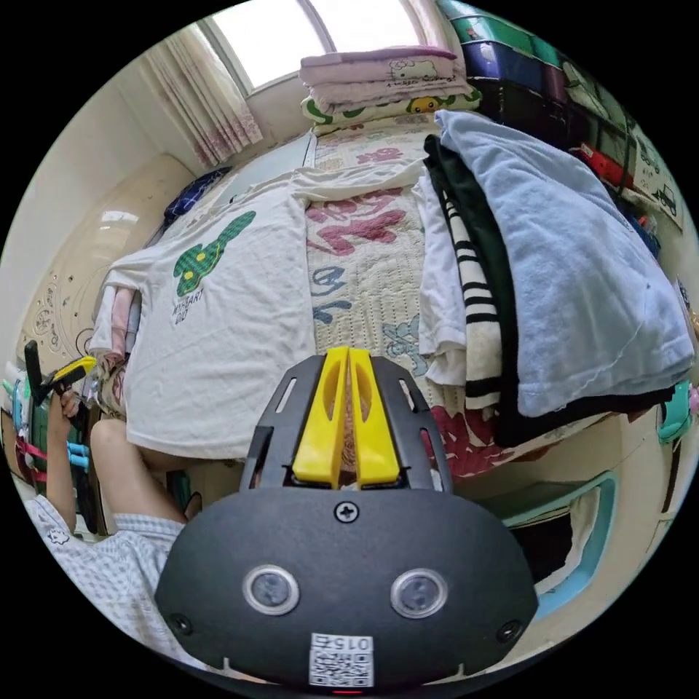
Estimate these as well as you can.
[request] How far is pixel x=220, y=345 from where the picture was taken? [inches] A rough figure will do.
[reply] About 15 in.
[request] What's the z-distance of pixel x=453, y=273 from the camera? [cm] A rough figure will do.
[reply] About 27 cm.
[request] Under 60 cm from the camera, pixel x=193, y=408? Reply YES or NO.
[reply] YES.
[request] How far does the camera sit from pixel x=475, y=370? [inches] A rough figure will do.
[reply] About 8 in.
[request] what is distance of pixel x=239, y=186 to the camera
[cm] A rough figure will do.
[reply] About 90 cm.
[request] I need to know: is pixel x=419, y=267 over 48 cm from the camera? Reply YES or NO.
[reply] NO.
